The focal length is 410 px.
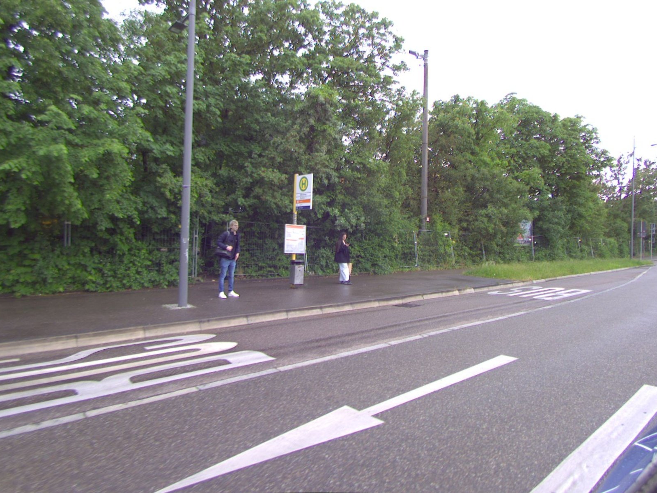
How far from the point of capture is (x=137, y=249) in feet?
38.6

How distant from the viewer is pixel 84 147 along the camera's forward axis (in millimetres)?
8866

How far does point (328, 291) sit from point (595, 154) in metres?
33.3

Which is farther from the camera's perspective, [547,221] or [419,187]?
[547,221]

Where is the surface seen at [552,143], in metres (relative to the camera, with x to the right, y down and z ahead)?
(18.36, -8.12, 33.80)

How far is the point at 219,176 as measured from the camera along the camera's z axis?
14890mm

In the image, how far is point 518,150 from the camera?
104ft

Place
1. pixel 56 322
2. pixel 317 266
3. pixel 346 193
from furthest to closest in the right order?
pixel 346 193, pixel 317 266, pixel 56 322

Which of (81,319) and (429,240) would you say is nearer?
(81,319)

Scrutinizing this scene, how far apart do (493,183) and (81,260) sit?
23.4 meters

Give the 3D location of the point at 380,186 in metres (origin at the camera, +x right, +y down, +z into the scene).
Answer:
(2.35, -2.62, 18.55)

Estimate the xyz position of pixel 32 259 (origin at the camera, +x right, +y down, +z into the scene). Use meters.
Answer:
(-7.33, 0.32, 9.95)

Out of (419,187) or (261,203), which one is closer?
(261,203)

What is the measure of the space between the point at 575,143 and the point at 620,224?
17642mm

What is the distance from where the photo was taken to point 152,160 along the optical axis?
13258 millimetres

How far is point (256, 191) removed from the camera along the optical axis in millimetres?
13540

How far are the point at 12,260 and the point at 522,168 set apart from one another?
31910 mm

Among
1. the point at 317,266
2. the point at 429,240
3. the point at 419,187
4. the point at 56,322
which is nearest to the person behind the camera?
the point at 56,322

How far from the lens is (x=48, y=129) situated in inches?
315

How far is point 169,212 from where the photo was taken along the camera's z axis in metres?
12.2

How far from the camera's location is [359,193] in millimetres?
17371

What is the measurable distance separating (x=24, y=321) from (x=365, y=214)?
13.2 metres

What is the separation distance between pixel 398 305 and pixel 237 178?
6.93m
